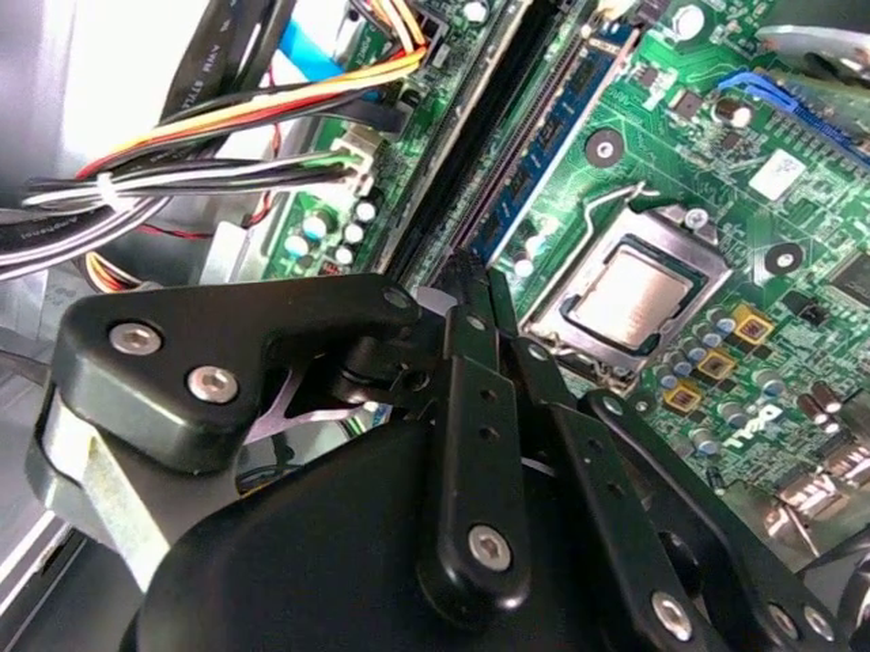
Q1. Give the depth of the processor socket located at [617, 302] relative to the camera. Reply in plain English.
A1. The scene depth at the processor socket located at [617, 302] is 0.188 m.

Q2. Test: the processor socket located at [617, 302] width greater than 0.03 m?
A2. yep

